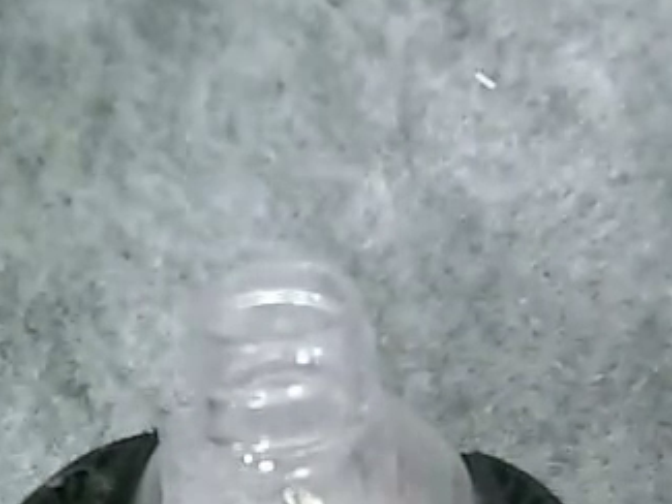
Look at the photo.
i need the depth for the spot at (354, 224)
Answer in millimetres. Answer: 137 mm
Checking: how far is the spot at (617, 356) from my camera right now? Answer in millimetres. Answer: 147 mm
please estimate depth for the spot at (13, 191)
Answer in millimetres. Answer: 132 mm
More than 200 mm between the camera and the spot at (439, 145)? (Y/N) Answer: N
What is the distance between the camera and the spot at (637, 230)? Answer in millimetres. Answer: 139 mm
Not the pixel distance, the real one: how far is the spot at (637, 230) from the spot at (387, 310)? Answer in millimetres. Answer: 38 mm
